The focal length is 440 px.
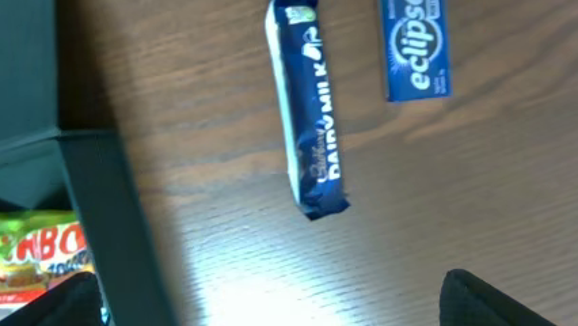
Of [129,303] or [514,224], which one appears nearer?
[129,303]

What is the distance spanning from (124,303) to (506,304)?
218mm

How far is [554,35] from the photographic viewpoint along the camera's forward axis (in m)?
0.293

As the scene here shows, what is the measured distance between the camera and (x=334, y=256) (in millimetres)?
309

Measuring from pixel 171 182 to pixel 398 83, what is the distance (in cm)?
16.4

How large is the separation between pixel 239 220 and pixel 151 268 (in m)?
0.067

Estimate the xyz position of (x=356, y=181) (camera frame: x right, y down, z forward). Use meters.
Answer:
(0.045, 0.012, 0.303)

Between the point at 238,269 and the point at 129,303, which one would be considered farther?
the point at 238,269

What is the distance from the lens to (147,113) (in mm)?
297

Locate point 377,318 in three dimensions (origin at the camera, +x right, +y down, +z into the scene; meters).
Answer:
(0.061, 0.108, 0.314)

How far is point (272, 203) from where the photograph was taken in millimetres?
304

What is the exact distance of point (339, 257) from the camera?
0.309 metres

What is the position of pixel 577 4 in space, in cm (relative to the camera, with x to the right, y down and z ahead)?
(18.7, -10.3, 29.0)

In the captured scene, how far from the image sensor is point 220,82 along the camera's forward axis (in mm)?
295

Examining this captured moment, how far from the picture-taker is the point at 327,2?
0.289 metres

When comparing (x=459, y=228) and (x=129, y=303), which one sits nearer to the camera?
(x=129, y=303)

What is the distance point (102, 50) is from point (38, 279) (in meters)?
0.157

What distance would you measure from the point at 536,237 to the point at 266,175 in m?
0.188

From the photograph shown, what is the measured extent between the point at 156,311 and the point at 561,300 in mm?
273

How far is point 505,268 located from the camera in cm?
31.0

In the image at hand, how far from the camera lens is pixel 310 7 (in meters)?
0.271
